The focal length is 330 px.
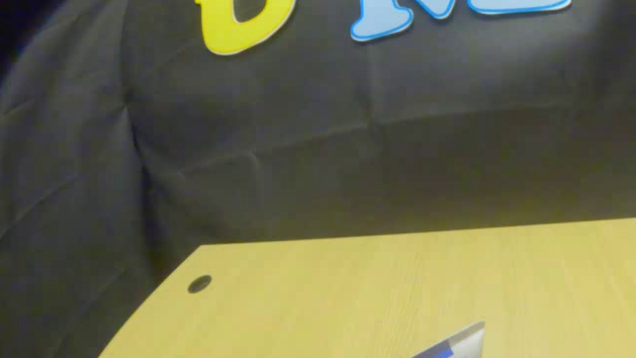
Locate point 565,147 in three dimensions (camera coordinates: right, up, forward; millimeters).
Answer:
(368, 74, 384)

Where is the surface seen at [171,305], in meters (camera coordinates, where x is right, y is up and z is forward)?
(-0.295, -0.230, 0.508)

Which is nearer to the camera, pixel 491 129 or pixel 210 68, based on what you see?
pixel 491 129

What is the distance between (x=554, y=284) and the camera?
274 mm

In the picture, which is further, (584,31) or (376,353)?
(584,31)

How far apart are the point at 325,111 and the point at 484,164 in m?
0.302

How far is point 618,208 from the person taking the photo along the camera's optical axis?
350mm

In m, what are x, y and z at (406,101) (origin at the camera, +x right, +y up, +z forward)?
(0.135, 0.149, 0.504)

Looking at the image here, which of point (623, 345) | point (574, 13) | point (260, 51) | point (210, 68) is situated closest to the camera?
point (623, 345)

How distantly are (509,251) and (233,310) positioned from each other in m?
0.419

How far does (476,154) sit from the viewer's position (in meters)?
0.464

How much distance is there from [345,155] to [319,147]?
0.186 ft

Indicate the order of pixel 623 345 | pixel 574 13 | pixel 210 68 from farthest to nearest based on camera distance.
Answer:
pixel 210 68, pixel 574 13, pixel 623 345

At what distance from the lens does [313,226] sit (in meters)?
0.672

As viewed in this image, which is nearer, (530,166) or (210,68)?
(530,166)

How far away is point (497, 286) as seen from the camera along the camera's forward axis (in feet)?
1.022

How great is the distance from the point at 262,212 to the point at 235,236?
0.463ft

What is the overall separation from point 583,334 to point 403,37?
0.544 meters

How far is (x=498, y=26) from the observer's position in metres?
0.392

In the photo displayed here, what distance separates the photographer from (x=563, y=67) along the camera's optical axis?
1.160 ft

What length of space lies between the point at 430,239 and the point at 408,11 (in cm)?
44.1

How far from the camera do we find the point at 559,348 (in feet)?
0.627

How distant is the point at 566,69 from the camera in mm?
352
